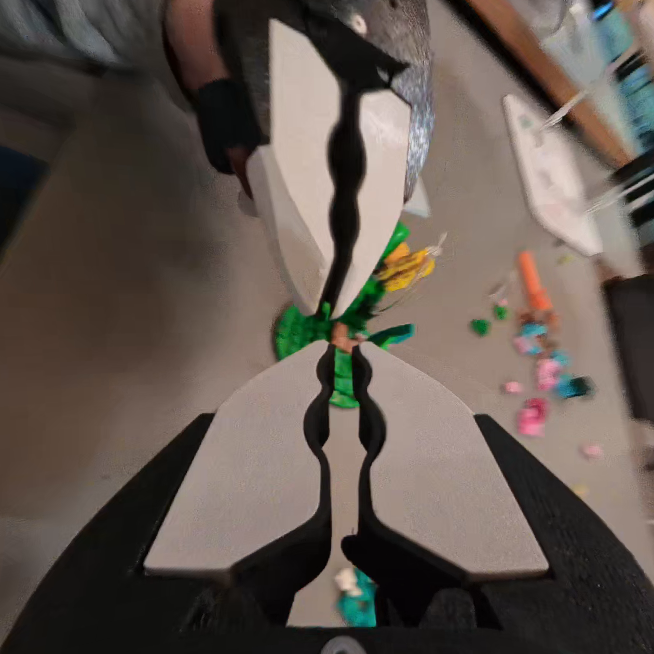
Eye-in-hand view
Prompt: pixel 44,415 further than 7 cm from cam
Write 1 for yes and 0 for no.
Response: 1

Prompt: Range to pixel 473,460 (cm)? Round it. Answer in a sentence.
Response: Relative to the camera, pixel 473,460 sits at a depth of 8 cm.

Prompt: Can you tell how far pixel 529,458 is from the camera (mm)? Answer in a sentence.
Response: The camera sees pixel 529,458 at a depth of 80 mm.

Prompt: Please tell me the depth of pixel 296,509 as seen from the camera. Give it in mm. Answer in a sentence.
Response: In this image, the depth of pixel 296,509 is roughly 71 mm.

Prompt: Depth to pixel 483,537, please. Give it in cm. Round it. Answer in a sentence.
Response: Pixel 483,537 appears at a camera distance of 6 cm.

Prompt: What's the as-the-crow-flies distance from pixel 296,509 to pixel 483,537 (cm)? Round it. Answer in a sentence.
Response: Measured point to point, pixel 296,509 and pixel 483,537 are 3 cm apart.

